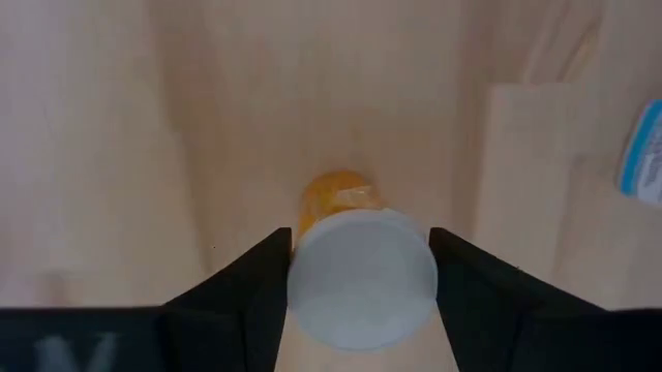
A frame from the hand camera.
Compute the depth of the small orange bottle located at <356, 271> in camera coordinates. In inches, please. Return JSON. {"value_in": 3.7}
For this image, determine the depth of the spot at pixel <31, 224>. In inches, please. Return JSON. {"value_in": 6.2}
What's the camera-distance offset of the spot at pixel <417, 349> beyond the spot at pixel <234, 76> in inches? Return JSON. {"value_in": 2.1}
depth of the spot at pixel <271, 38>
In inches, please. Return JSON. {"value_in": 5.5}
